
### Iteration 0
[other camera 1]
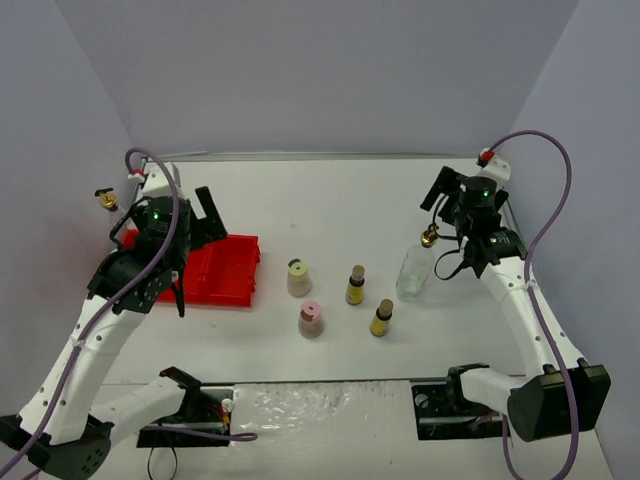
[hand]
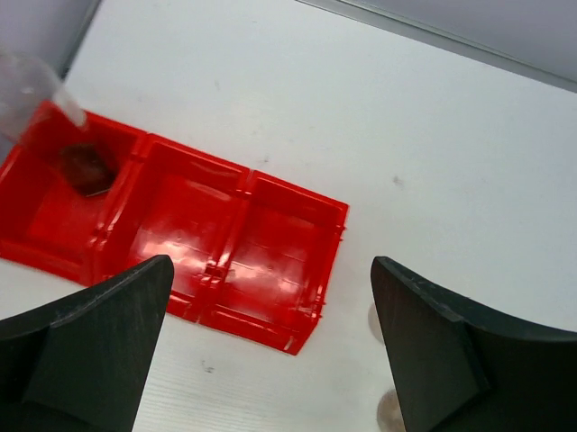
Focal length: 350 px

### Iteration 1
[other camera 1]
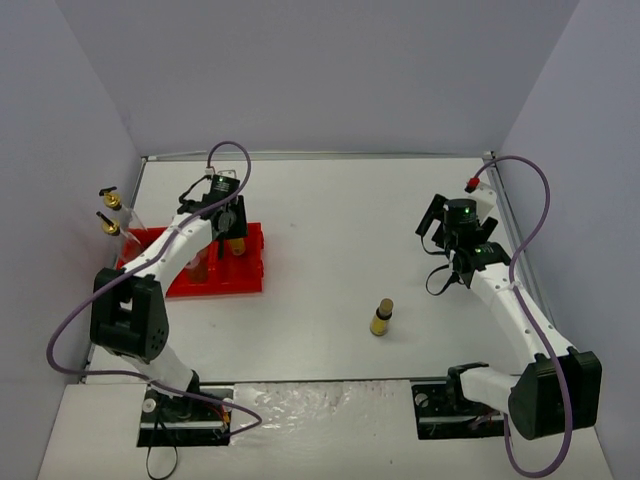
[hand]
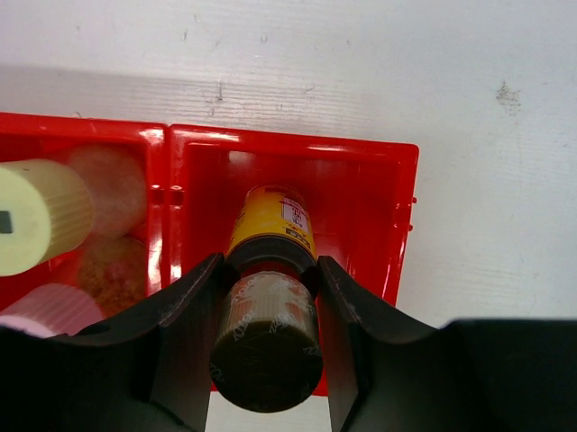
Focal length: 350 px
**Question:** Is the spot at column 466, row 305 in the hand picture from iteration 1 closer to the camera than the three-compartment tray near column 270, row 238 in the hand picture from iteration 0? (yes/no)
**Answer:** yes

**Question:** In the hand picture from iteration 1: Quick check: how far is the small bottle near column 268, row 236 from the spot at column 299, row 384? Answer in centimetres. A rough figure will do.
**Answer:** 6cm

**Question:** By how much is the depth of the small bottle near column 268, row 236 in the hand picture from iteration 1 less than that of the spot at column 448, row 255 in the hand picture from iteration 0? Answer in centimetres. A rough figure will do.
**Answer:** 36cm

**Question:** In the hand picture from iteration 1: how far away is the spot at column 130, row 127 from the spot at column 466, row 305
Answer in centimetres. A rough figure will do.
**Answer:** 26cm

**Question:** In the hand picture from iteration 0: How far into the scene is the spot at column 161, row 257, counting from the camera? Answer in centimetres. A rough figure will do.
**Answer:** 14cm

